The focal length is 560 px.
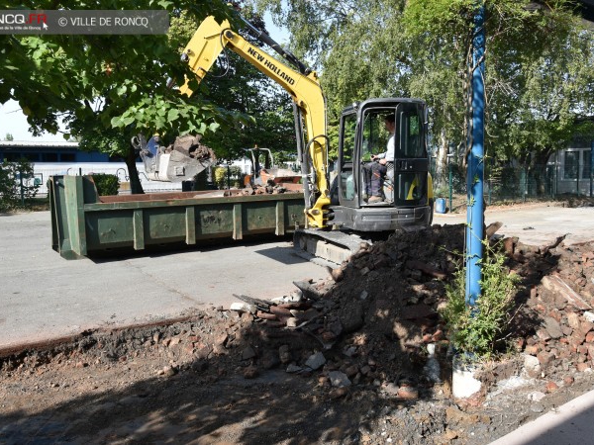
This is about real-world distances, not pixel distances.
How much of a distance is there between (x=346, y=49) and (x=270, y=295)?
15.8 meters

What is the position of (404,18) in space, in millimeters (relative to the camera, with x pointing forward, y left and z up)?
(5090, -976, 1857)

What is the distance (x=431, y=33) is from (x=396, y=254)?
3.31 meters

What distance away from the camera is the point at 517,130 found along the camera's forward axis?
852 inches

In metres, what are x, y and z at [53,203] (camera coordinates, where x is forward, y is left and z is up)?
(10.12, 4.41, 0.35)

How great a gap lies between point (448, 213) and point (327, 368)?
1578 centimetres

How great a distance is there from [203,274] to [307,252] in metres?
2.41

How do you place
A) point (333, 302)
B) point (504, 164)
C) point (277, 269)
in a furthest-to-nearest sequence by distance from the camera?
point (504, 164)
point (277, 269)
point (333, 302)

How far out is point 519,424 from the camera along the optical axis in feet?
13.5

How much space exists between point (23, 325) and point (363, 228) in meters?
5.53

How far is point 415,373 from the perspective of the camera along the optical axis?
17.3ft

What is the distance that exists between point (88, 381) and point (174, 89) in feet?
9.38

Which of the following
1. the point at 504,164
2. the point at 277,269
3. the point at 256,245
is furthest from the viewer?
the point at 504,164

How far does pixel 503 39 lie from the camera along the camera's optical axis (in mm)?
4917

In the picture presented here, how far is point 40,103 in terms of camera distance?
348 cm

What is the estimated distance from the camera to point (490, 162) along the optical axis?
72.9 ft

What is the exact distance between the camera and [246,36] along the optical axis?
2375 centimetres

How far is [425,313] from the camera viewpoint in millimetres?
5847

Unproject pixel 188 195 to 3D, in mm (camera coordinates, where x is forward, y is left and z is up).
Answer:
(12816, 2488, 624)

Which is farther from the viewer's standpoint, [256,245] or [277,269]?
[256,245]

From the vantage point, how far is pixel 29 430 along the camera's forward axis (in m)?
4.32

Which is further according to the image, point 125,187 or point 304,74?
point 125,187

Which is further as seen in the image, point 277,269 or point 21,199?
point 21,199
